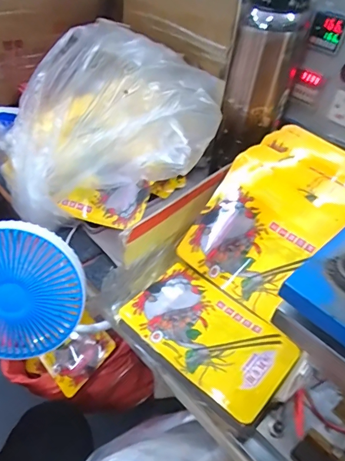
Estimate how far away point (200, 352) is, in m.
0.432
